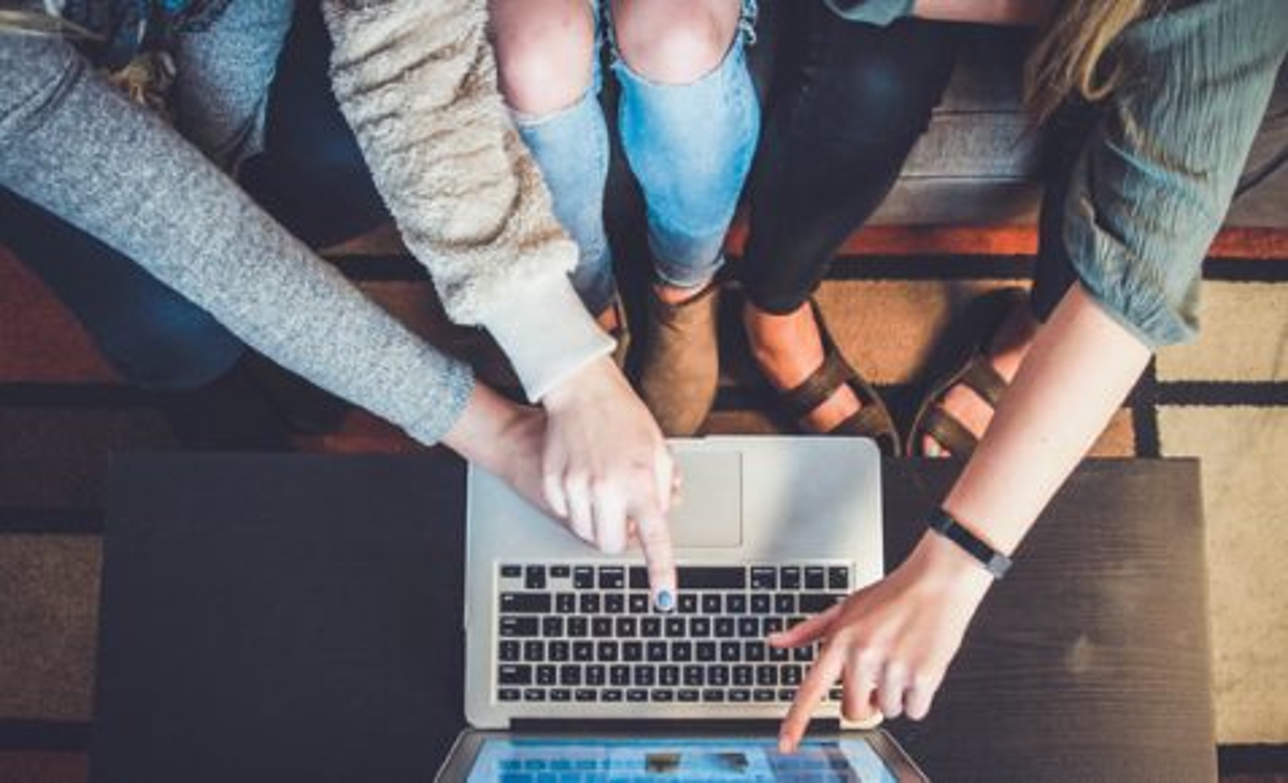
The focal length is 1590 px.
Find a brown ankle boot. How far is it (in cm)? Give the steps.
Location: (681, 360)
Edge pixels: (673, 436), (687, 301)
Span in the image = sqrt((687 - 673)^2 + (436 - 301)^2) = 136 px
Real span: about 13.4 cm
Depth = focal length * real span / span in the image = 1590 * 13.4 / 136 = 156.7 cm
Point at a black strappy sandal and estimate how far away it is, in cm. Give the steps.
Location: (970, 379)
Edge pixels: (922, 454), (1013, 287)
Span in the image = sqrt((1013 - 922)^2 + (454 - 287)^2) = 190 px
Real span: about 19.3 cm
Depth = focal length * real span / span in the image = 1590 * 19.3 / 190 = 161.5 cm
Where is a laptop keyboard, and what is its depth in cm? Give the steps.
Location: (652, 643)
Edge pixels: (498, 641), (849, 589)
Span in the image = sqrt((849 - 498)^2 + (641 - 589)^2) = 355 px
Real span: about 26.1 cm
Depth = focal length * real span / span in the image = 1590 * 26.1 / 355 = 116.9 cm
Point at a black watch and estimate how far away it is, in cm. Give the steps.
Location: (970, 544)
Edge pixels: (932, 517), (1005, 571)
Span in the image = sqrt((1005 - 932)^2 + (571 - 517)^2) = 91 px
Real span: about 6.4 cm
Depth = focal length * real span / span in the image = 1590 * 6.4 / 91 = 111.8 cm
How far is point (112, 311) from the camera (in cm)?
128.6
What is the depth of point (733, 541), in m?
1.175
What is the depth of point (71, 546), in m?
1.655
